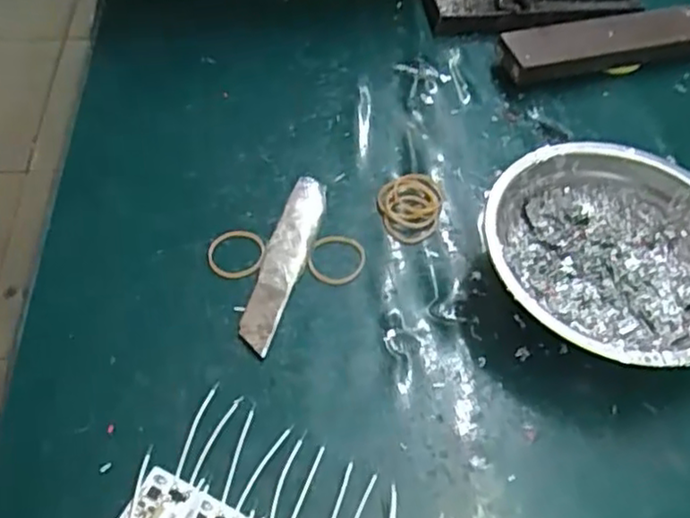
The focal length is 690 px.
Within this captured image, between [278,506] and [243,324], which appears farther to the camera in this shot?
[243,324]

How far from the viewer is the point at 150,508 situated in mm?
283

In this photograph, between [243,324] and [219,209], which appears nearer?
[243,324]

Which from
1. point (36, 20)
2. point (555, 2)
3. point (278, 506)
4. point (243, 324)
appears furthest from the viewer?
point (36, 20)

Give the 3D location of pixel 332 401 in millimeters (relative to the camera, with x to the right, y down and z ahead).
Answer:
(-6, 65, 317)

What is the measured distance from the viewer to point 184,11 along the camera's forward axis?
48.3cm

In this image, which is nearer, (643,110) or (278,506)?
(278,506)

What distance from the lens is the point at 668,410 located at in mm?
320

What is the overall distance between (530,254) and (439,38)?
18.5 cm

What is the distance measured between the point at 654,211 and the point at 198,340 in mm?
246

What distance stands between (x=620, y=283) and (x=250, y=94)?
24.3cm

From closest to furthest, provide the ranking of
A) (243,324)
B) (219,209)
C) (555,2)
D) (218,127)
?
(243,324) → (219,209) → (218,127) → (555,2)

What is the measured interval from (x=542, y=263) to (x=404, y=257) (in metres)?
0.07

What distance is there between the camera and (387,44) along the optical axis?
0.46 meters

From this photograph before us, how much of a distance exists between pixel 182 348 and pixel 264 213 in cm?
8.9

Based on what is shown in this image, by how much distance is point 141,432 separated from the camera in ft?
0.99

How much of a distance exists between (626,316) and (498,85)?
180mm

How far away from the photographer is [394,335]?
0.34 meters

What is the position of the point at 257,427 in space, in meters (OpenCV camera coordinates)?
(-0.038, 0.073, 0.300)

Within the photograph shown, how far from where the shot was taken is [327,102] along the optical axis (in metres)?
0.42

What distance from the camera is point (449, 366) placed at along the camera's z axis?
329 mm

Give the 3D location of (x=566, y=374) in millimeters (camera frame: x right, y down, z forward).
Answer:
(106, 55, 330)

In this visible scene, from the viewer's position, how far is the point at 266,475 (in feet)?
0.95
